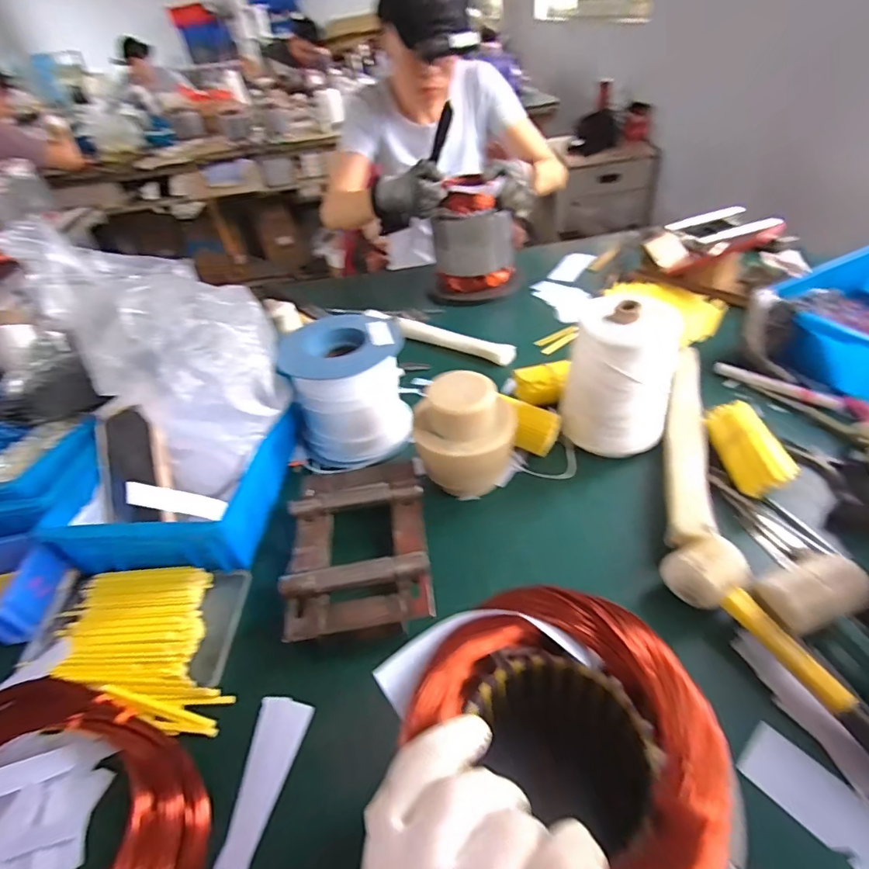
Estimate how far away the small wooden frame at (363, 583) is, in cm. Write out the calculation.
Endpoints: (360, 469), (360, 633)
True span ≈ 16.7 cm
Apparent span = 633 - 469 = 164 px
Focal length ≈ 480 px
Distance from the camera = focal length × true span / apparent span = 480 × 16.7 / 164 = 48.9 cm
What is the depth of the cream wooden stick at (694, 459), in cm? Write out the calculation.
Endpoints: (683, 348), (694, 541)
True span ≈ 22.6 cm
Apparent span = √((694 - 683)² + (541 - 348)²) = 193 px
Distance from the camera = focal length × true span / apparent span = 480 × 22.6 / 193 = 56.2 cm
